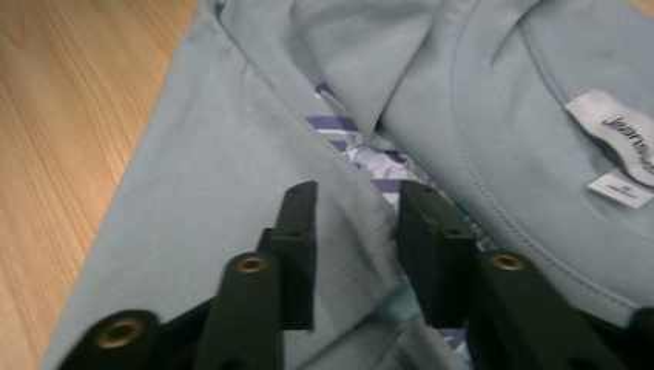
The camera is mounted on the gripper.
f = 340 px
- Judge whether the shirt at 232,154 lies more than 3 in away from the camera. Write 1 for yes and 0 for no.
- 1
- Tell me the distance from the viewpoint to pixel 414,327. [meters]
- 0.085 m
